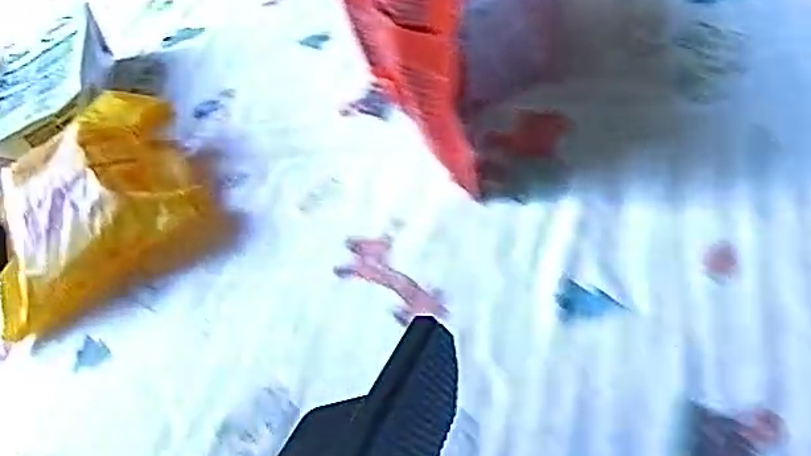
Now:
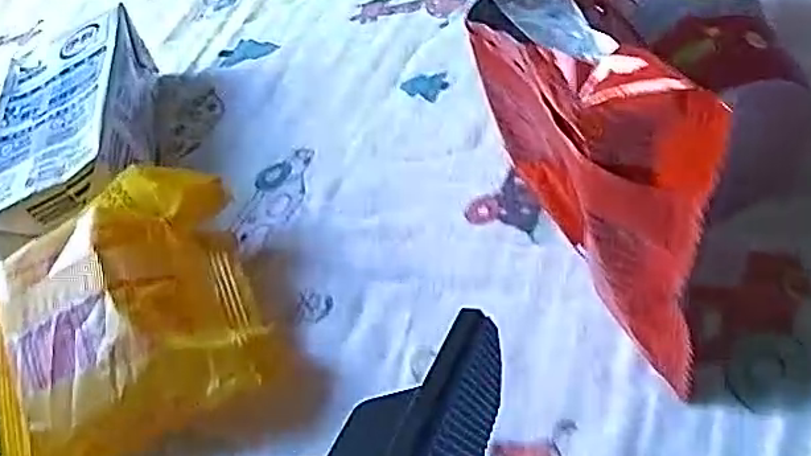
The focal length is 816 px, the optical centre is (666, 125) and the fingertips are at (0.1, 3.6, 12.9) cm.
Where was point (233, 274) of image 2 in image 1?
[179, 162]
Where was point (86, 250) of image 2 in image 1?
[72, 147]
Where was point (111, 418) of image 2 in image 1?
[89, 256]
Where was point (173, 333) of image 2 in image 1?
[136, 191]
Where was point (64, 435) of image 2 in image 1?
[53, 275]
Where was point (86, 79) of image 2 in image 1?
[64, 53]
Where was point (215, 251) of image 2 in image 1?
[166, 149]
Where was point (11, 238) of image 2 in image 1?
[9, 160]
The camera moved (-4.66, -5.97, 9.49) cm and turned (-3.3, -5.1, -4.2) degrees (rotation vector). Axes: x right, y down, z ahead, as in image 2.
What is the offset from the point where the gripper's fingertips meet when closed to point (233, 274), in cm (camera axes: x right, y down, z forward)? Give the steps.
In image 1: (179, 162)
Lens distortion: too large to triangulate
Depth by eye ≈ 21.0 cm
Right of the camera ≈ -12.6 cm
Down from the camera ≈ 4.3 cm
Offset = (right, down, depth) - fingertips = (-12.6, 4.3, 21.0) - (0.1, 3.6, 12.9) = (-12.7, 0.7, 8.1) cm
Would closing now pinch that exact spot? no
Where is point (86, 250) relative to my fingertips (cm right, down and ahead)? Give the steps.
In image 1: (72, 147)
Lens distortion: too large to triangulate
Depth by eye ≈ 19.0 cm
Right of the camera ≈ -16.8 cm
Down from the camera ≈ 3.6 cm
Offset = (right, down, depth) - fingertips = (-16.8, 3.6, 19.0) - (0.1, 3.6, 12.9) = (-16.9, 0.0, 6.1) cm
Would closing now pinch that exact spot? no
